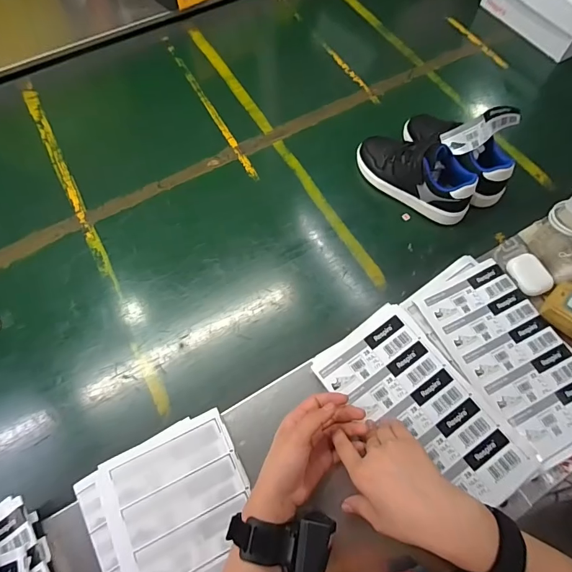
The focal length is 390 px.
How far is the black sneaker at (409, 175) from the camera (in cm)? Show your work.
Opposite edges: (360, 143), (469, 207)
Real span across the view ≈ 19.9 cm
Apparent span = √((469 − 360)² + (207 − 143)²) = 126 px
Distance = focal length × real span / apparent span = 390 × 19.9 / 126 = 61.6 cm
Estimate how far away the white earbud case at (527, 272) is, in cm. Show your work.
Opposite edges: (516, 256), (544, 294)
Real span across the view ≈ 6.5 cm
Apparent span = √((544 − 516)² + (294 − 256)²) = 47 px
Distance = focal length × real span / apparent span = 390 × 6.5 / 47 = 53.9 cm
